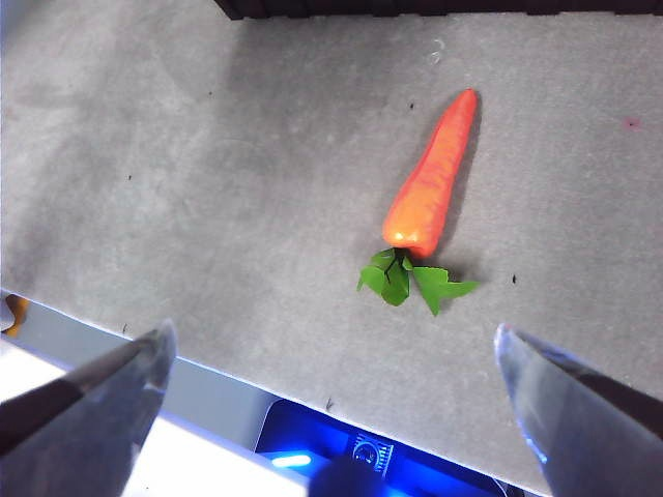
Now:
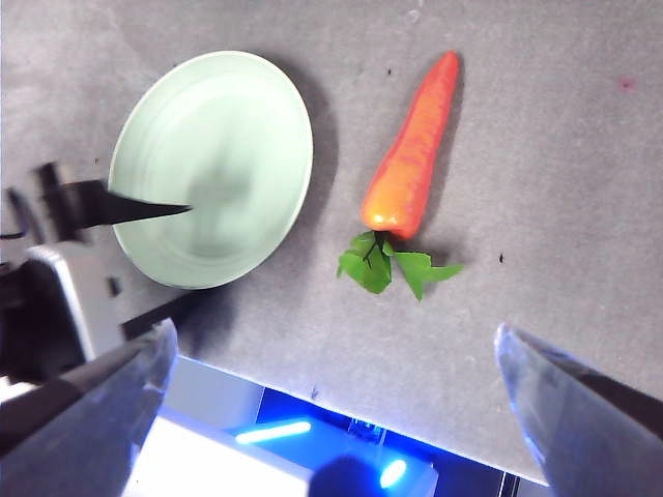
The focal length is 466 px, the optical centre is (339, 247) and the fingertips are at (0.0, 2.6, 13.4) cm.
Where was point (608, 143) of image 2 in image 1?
[615, 176]
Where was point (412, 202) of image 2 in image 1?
[431, 222]
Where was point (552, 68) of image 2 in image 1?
[563, 107]
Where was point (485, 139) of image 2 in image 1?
[500, 168]
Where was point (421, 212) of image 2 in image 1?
[439, 233]
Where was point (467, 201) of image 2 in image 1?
[483, 225]
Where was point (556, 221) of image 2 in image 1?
[566, 245]
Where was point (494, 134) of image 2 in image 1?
[509, 164]
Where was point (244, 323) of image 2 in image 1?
[264, 334]
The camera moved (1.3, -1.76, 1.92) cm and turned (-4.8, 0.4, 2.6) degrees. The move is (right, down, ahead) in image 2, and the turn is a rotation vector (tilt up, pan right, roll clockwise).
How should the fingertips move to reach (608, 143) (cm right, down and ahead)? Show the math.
Same point in image 1: (615, 176)
Lens distortion: small
With the camera's turn undone = (615, 176) rotated by (4.8, -0.4, -2.6) degrees = (611, 123)
Shift in y = 123 − 143 = -20 px
Pixels from centre = 123 − 247 = -124 px
Depth = (focal length × move down − pixels from centre × move ahead) ÷ shift = (466 × (-1.76) − (-124) × 1.92) ÷ (-20) = (-820.16 − (-238.08)) ÷ (-20) = -582.08 ÷ (-20) = 29.1 cm
Right of the camera = (x − centre x) × depth ÷ focal length = (608 − 339) × 29.1 ÷ 466 = 16.8 cm
Down from the camera = (y − centre y) × depth ÷ focal length = (143 − 247) × 29.1 ÷ 466 = -6.5 cm
Offset = (right, down, depth) − fingertips = (16.8, -6.5, 29.1) − (0.0, 2.6, 13.4) = (16.8, -9.1, 15.7) cm
Between the fingers? no
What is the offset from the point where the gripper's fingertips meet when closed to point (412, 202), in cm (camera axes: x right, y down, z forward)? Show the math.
Same point in image 1: (431, 222)
Lens distortion: small
With the camera's turn undone = (431, 222) rotated by (4.8, -0.4, -2.6) degrees = (426, 179)
Shift in y = 179 − 202 = -23 px
Pixels from centre = 179 − 247 = -68 px
Depth = (focal length × move down − pixels from centre × move ahead) ÷ shift = (466 × (-1.76) − (-68) × 1.92) ÷ (-23) = (-820.16 − (-130.56)) ÷ (-23) = -689.6 ÷ (-23) = 30.0 cm
Right of the camera = (x − centre x) × depth ÷ focal length = (412 − 339) × 30.0 ÷ 466 = 4.7 cm
Down from the camera = (y − centre y) × depth ÷ focal length = (202 − 247) × 30.0 ÷ 466 = -2.9 cm
Offset = (right, down, depth) − fingertips = (4.7, -2.9, 30.0) − (0.0, 2.6, 13.4) = (4.7, -5.5, 16.6) cm
Between the fingers? no
